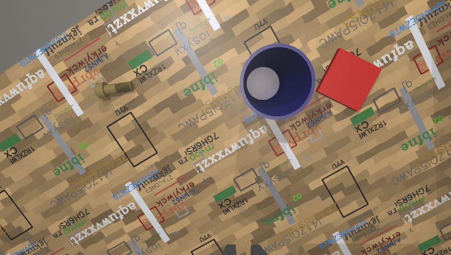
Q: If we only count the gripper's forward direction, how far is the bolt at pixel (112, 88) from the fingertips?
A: 21.1cm
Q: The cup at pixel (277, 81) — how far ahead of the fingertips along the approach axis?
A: 21.9cm
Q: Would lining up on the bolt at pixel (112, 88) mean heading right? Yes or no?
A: No
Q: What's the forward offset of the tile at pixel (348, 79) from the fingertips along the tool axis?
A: 21.3cm
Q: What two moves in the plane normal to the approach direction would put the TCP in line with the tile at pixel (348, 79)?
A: 14.1cm to the right; 7.8cm up
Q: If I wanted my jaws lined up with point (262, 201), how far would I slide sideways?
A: 4.4cm to the right
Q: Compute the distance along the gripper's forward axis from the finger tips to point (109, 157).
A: 22.7cm
